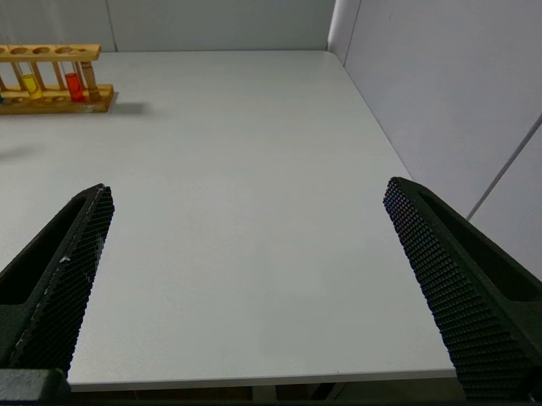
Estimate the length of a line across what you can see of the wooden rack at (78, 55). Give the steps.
Actual size ≈ 9.0 cm
Opposite edges: (13, 46), (14, 113)
Size in pixels = √((14 − 13)² + (113 − 46)²) = 67 px
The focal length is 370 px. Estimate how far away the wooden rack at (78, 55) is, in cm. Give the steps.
Distance = focal length × actual size / size in pixels = 370 × 9.0 / 67 = 49.7 cm
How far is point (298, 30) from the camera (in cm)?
67.4
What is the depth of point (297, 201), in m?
0.41
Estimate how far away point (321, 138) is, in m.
0.49
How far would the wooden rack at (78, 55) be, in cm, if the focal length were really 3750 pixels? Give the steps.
Distance = focal length × actual size / size in pixels = 3750 × 9.0 / 67 = 503.7 cm
